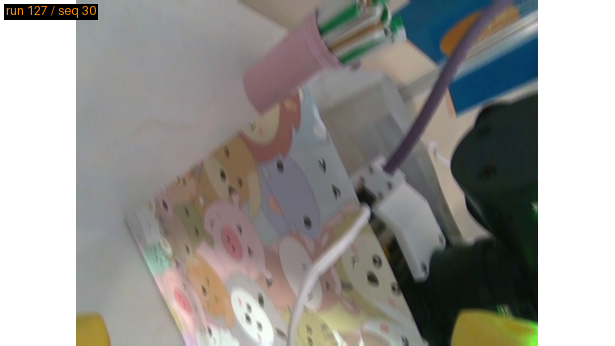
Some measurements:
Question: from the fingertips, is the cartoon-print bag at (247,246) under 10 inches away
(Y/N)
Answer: Y.

